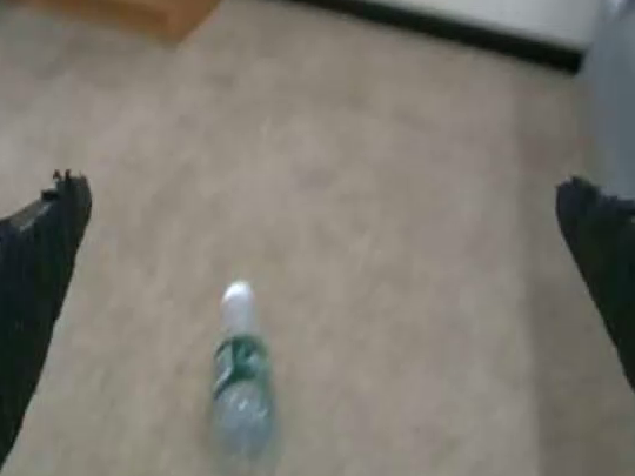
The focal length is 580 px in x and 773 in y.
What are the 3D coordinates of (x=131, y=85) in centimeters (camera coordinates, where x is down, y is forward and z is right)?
(-20.7, 100.4, -33.6)

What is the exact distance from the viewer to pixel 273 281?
0.719 meters

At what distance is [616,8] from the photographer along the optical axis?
0.917 m

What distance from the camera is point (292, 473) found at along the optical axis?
54.9 cm

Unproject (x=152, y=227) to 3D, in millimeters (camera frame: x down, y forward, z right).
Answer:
(-11, 755, -222)

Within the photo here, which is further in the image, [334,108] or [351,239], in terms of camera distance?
[334,108]

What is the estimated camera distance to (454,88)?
3.782 feet

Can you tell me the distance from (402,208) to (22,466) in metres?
0.559

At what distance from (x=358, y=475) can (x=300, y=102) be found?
0.600 m

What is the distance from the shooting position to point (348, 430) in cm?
58.8

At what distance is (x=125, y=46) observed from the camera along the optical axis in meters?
1.100

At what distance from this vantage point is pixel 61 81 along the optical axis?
3.211ft

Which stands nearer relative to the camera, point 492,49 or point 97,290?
point 97,290

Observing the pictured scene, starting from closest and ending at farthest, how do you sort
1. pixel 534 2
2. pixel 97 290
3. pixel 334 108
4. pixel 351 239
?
pixel 97 290
pixel 351 239
pixel 334 108
pixel 534 2

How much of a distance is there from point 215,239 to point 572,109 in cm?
78.0

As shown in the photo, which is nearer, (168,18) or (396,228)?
(396,228)

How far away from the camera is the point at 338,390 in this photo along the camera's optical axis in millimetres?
620

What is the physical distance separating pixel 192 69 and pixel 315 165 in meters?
0.324

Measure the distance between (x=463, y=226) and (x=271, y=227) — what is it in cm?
28.3

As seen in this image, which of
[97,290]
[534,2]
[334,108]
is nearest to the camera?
[97,290]

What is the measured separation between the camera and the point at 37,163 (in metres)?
0.815

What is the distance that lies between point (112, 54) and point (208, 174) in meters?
0.372

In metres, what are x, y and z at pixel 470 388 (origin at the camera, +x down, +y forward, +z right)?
(0.123, 0.649, 0.167)
